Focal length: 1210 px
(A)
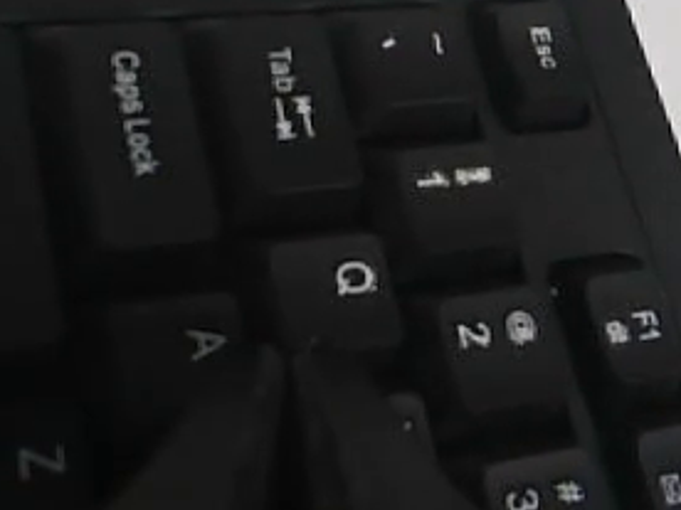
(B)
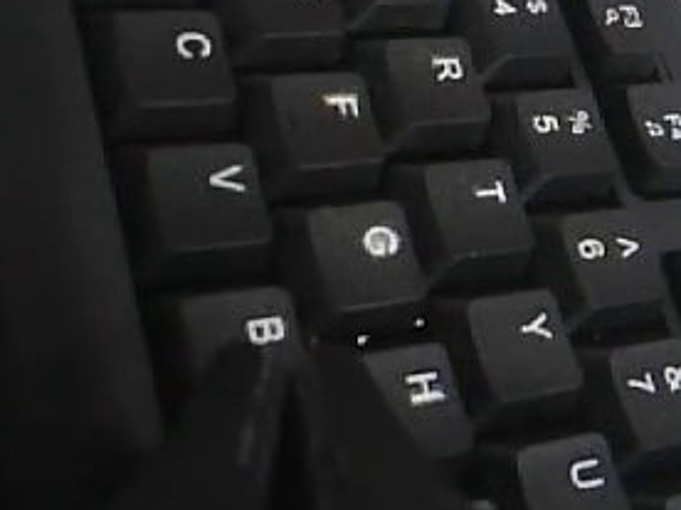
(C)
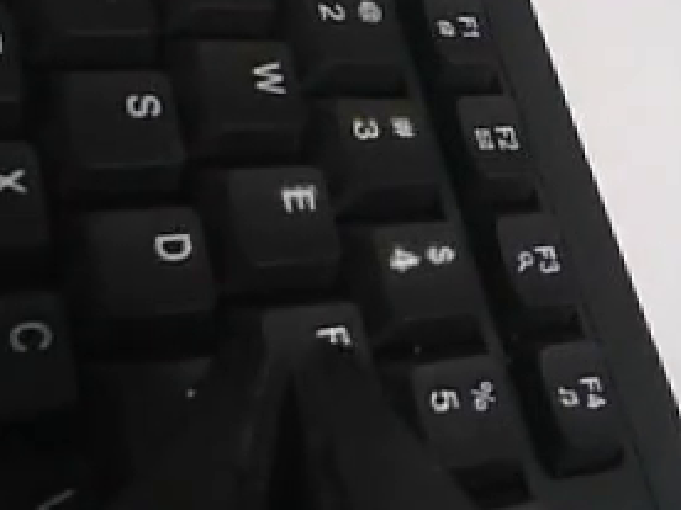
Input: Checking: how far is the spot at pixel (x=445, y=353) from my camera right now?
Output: 6.4 inches
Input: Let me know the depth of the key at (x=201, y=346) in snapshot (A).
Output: 5.1 inches
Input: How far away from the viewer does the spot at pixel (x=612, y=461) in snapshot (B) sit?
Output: 6.2 inches
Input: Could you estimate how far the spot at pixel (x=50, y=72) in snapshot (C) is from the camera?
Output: 5.8 inches
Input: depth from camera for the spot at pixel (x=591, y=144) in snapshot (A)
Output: 6.4 inches
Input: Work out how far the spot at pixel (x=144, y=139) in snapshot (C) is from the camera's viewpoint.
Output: 5.9 inches
